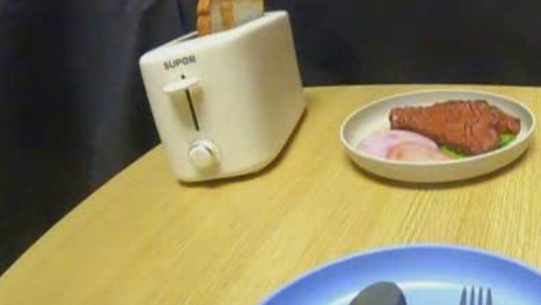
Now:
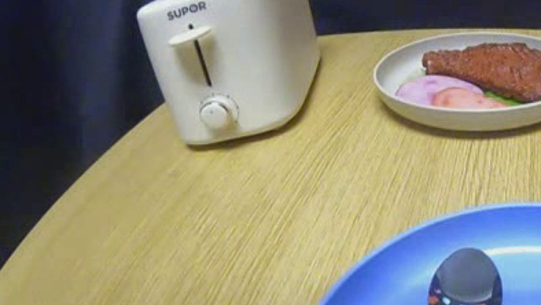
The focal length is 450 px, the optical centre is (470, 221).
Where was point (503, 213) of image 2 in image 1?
[415, 252]
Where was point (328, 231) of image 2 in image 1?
[278, 262]
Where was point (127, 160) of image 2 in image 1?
[125, 188]
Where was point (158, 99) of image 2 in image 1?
[156, 137]
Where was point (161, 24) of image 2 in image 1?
[158, 72]
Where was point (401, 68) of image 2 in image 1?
[369, 122]
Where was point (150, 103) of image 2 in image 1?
[152, 138]
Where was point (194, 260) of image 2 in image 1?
[167, 278]
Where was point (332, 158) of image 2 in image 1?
[296, 200]
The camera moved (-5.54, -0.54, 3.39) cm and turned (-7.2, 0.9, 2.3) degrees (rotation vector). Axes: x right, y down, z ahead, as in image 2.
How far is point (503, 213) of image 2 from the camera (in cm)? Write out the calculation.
Match in image 1: (415, 252)
Lens distortion: small
Corrected for the turn = (415, 252) rotated by (7.2, -0.9, -2.3) degrees = (408, 198)
Disparity in x = 408 - 503 = -95 px
Pixels from centre = 408 - 470 = -62 px
Depth = (focal length × move right - pixels from centre × move ahead) / disparity = (450 × (-5.54) - (-62) × 3.39) / (-95) = (-2493 - (-210.18)) / (-95) = -2282.82 / (-95) = 24.0 cm
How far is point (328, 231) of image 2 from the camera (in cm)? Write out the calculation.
Match in image 1: (278, 262)
Lens distortion: too large to triangulate
Depth by eye ≈ 27.4 cm
